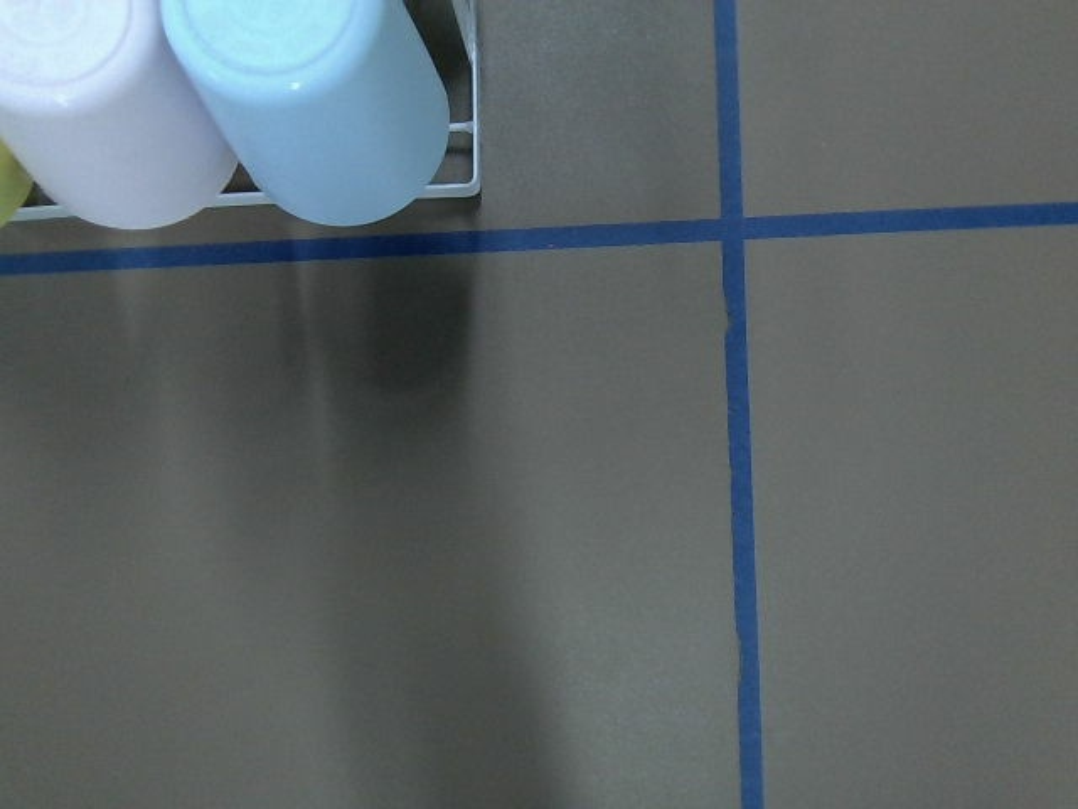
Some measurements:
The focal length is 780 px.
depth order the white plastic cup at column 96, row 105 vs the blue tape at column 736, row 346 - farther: The blue tape
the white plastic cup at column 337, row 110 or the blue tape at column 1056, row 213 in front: The white plastic cup
